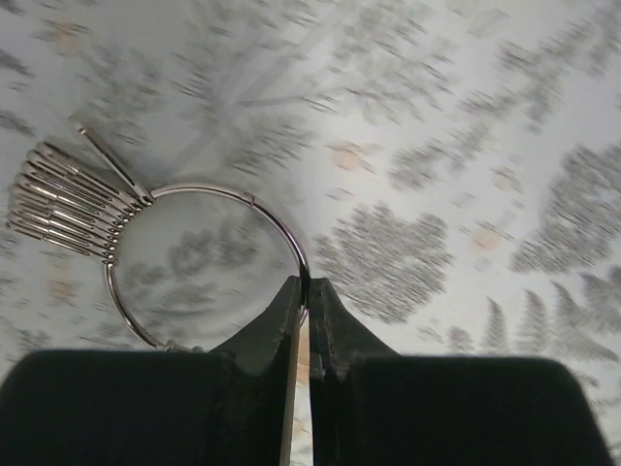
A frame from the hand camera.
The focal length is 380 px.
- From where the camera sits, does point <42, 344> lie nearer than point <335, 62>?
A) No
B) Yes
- A) No
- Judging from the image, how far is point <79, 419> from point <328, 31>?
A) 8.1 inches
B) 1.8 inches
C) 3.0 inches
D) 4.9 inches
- D) 4.9 inches
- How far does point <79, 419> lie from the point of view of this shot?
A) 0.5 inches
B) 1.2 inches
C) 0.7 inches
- B) 1.2 inches
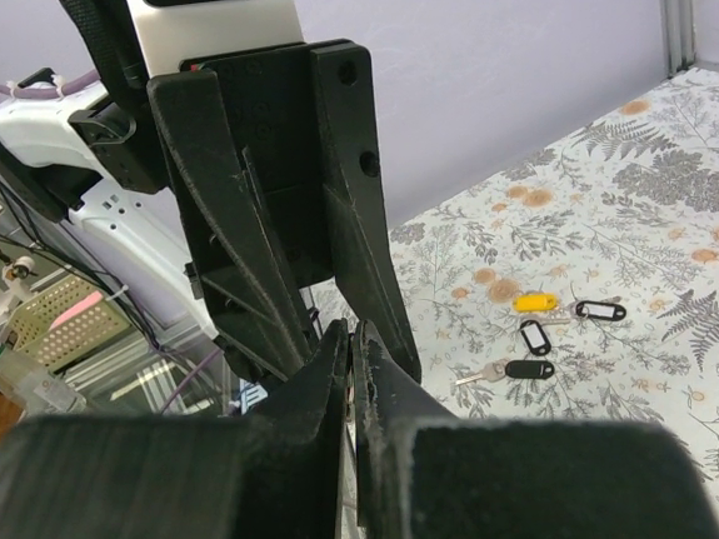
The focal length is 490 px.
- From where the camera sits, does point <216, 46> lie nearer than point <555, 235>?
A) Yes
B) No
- A) Yes
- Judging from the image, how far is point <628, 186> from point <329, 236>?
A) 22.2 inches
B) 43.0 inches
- A) 22.2 inches
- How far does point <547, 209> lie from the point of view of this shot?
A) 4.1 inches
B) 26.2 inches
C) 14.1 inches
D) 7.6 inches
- B) 26.2 inches
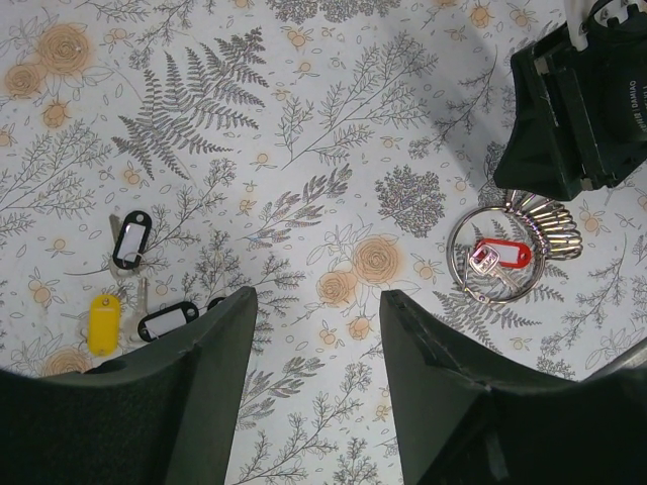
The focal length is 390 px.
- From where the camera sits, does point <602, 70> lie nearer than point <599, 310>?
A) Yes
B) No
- A) Yes
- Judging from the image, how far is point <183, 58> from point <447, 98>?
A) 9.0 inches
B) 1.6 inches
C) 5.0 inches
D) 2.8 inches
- A) 9.0 inches
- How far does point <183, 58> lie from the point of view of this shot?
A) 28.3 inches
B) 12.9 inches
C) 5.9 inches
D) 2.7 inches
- B) 12.9 inches
